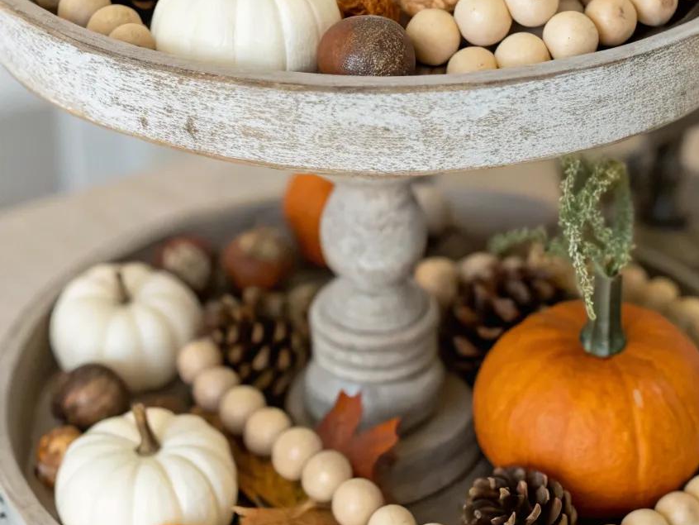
**How far off is the white pumpkin located at (246,16) from whoever took this picture? A rough figure will do. Write numbers in words.**
seven hundred twenty-nine millimetres

